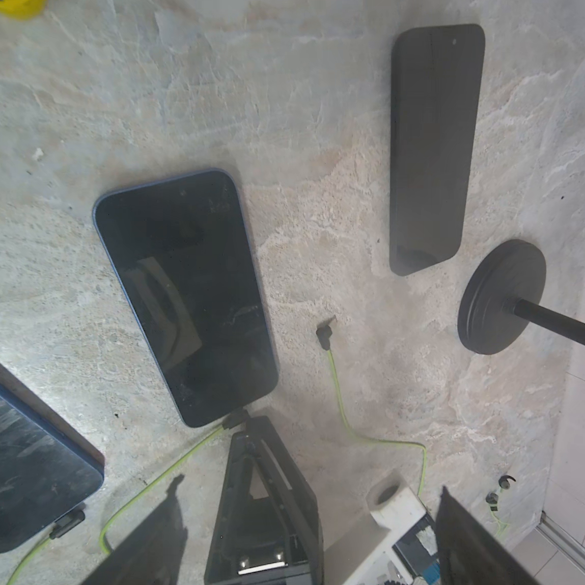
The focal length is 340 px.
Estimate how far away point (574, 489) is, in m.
0.65
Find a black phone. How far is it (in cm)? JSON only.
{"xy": [171, 225], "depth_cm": 17.6}
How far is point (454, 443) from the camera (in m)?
0.42
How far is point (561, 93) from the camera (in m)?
0.29
